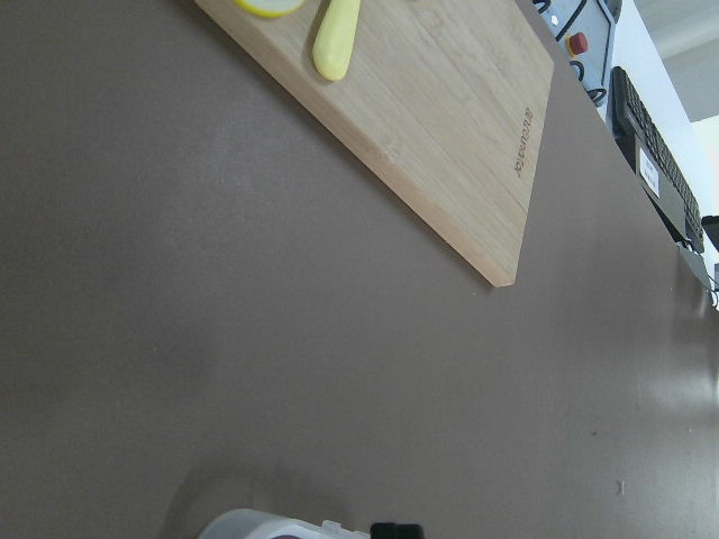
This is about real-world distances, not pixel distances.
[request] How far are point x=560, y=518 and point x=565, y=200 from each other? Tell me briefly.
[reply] The distance is about 279 mm.
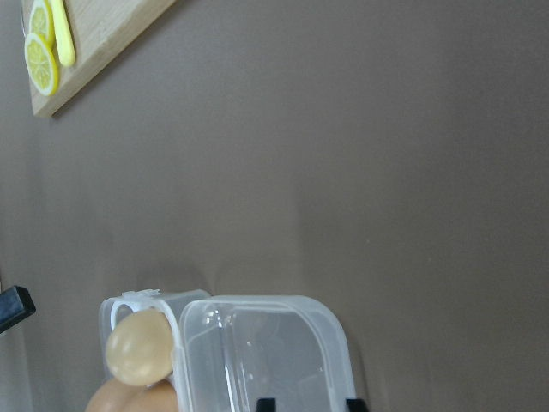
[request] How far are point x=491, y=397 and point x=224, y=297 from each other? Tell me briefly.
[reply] The distance is about 144 mm.
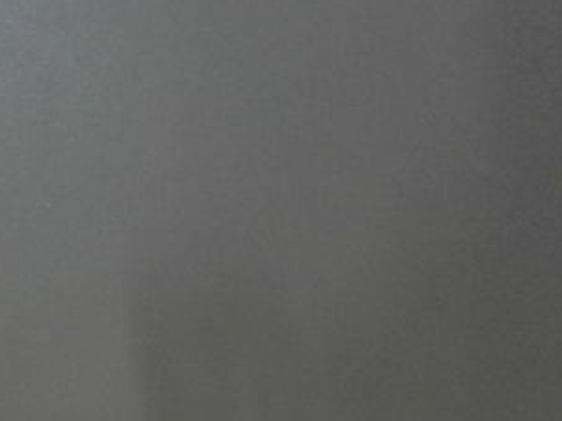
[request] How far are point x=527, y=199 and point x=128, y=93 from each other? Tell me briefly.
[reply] The distance is about 106 mm.
